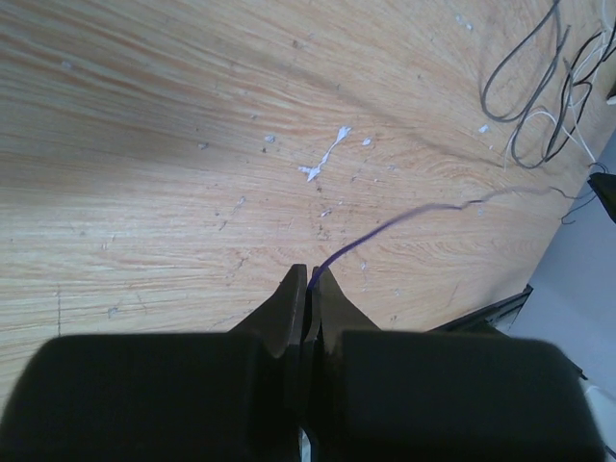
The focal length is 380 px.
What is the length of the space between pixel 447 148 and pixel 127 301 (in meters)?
0.256

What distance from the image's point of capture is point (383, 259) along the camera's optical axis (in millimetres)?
319

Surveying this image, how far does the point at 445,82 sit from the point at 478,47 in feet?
0.133

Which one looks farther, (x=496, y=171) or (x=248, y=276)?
(x=496, y=171)

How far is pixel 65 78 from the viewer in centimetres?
12.0

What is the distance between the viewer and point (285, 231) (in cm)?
22.2

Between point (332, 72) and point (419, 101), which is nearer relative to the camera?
point (332, 72)

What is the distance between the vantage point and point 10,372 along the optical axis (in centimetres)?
15.1

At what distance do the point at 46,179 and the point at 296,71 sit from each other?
113mm

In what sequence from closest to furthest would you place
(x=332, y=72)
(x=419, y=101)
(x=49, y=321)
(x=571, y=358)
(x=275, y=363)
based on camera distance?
(x=275, y=363), (x=49, y=321), (x=332, y=72), (x=419, y=101), (x=571, y=358)

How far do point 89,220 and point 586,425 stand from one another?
158 mm

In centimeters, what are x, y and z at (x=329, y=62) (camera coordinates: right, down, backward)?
(1.0, -8.5, -18.7)

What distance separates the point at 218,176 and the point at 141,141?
0.038m

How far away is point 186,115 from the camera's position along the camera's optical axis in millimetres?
151

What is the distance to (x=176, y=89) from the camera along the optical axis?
144 mm

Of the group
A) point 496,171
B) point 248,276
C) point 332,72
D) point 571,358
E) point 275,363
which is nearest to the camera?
point 275,363

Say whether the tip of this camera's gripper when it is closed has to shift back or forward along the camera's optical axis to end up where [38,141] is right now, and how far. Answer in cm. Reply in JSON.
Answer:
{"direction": "back", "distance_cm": 2.8}

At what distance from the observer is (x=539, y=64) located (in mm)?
348

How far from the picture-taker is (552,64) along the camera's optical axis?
0.369m

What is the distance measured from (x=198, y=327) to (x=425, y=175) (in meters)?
0.206

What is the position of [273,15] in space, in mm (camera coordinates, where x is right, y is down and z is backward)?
(-15, -91, -157)

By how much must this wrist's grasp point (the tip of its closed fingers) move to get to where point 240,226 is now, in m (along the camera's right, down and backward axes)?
(-0.030, -0.021, -0.048)

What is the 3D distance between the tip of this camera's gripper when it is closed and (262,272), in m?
0.079

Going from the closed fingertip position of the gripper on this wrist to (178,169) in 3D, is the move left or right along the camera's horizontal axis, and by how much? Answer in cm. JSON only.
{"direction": "left", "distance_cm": 4.9}

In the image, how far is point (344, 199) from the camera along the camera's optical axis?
9.66 inches

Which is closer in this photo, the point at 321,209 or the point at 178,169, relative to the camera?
the point at 178,169

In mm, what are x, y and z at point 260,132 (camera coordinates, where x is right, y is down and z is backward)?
(-23, -47, -179)
